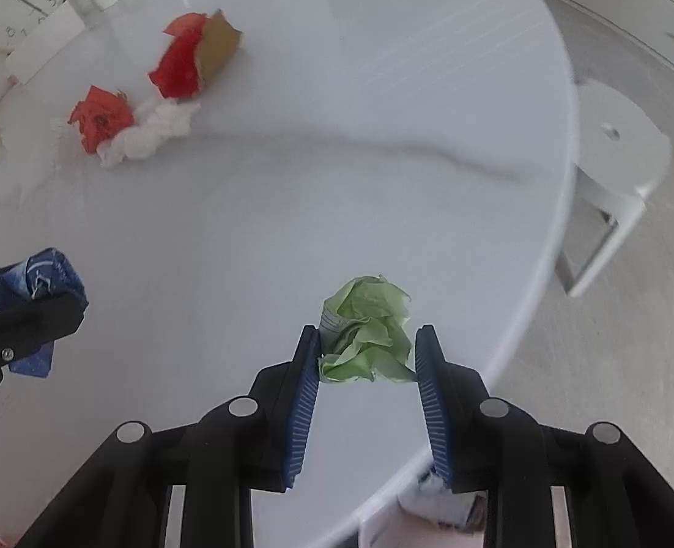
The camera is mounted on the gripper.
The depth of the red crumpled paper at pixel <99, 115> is 30.0 cm.
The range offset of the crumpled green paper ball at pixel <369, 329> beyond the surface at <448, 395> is 3.5 cm.
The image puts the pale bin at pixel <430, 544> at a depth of 47.1 cm.
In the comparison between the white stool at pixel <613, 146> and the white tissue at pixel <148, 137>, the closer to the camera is the white tissue.
